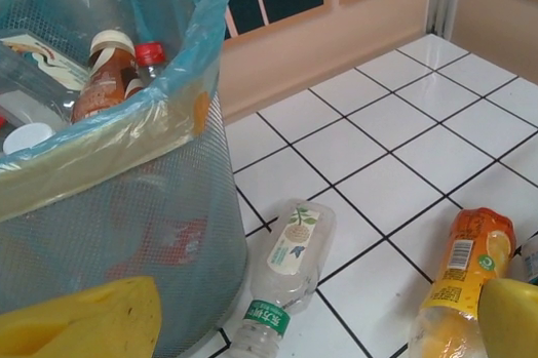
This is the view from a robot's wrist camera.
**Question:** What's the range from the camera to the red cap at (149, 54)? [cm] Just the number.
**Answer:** 35.0

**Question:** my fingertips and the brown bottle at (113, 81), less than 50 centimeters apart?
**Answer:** yes

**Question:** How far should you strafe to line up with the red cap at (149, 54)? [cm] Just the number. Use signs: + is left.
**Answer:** 14.5

